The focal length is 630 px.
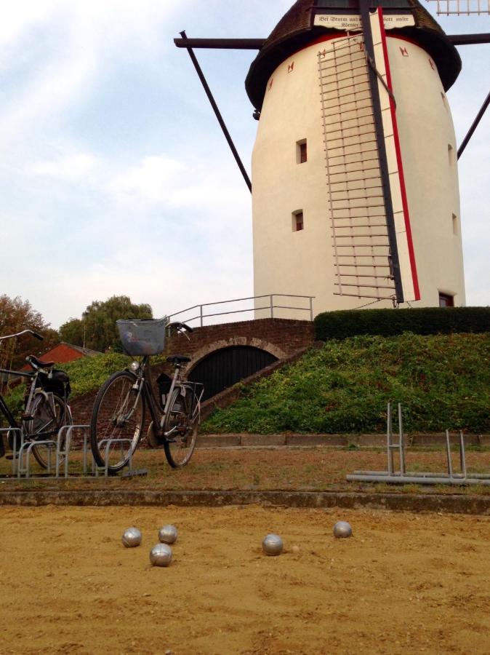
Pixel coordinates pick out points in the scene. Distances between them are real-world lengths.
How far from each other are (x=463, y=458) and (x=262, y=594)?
317 cm

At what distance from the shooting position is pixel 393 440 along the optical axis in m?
10.6

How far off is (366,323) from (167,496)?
12684mm

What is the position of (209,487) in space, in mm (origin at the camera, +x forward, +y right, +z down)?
(5297, -295, 1335)

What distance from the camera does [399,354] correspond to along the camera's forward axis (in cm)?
1511

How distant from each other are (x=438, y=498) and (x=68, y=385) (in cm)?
449

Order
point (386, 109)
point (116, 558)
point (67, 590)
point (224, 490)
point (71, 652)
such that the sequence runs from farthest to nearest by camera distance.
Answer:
point (386, 109) > point (224, 490) > point (116, 558) > point (67, 590) > point (71, 652)

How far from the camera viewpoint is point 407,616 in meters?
2.62

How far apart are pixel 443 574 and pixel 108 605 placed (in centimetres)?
165

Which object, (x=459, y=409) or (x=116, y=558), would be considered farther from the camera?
(x=459, y=409)

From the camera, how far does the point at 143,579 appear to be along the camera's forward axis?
3139 mm

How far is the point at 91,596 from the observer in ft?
9.59

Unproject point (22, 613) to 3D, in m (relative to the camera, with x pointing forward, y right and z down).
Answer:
(2.71, -0.95, 1.23)

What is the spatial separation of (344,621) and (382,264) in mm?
18432

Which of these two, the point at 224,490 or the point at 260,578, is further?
the point at 224,490

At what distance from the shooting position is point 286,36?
23156mm

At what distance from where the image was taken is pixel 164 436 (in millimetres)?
6863

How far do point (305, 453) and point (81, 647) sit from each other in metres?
7.14

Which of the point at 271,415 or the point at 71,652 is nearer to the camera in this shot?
the point at 71,652

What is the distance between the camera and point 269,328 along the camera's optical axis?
58.9 ft

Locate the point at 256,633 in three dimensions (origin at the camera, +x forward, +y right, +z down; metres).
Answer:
(2.45, 0.04, 1.18)

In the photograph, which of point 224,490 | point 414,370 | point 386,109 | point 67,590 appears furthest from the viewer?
point 386,109

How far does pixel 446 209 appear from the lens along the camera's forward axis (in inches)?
878
